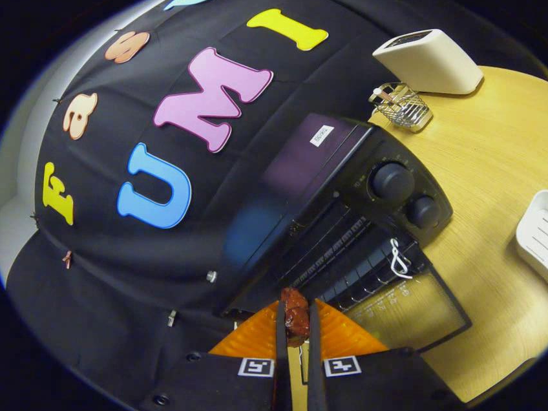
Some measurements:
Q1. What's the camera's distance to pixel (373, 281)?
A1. 22.8cm

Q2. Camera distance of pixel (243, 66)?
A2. 54.1cm

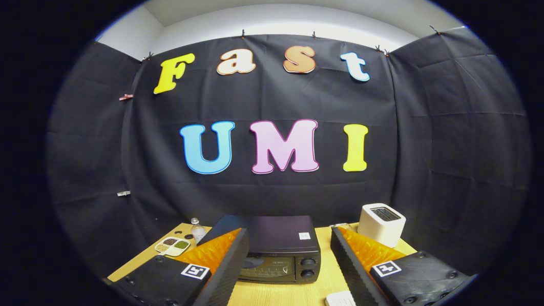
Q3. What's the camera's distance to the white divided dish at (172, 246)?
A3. 53.5cm

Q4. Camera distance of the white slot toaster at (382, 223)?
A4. 42.2cm

